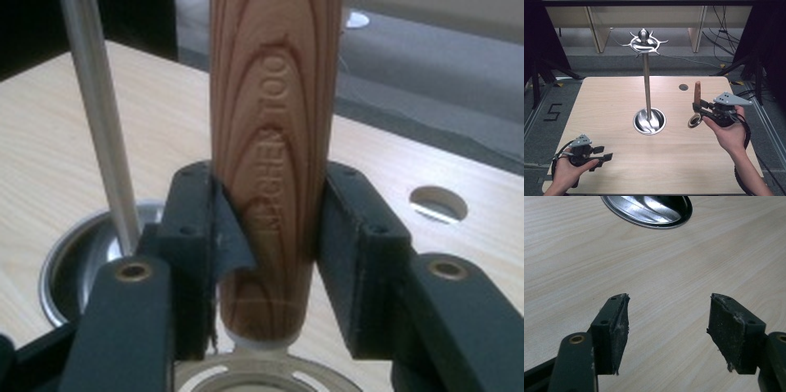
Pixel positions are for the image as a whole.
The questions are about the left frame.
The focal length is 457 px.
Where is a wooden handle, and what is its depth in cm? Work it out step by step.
Pixel: (277, 105)
Endpoints: (213, 130), (330, 134)
Apparent size = sqrt((330 - 213)^2 + (134 - 130)^2) = 117 px
Actual size: about 2.3 cm
Distance = focal length * actual size / apparent size = 457 * 2.3 / 117 = 9.0 cm
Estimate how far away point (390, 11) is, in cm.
154.0
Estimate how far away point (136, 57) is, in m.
0.64
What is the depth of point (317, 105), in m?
0.09
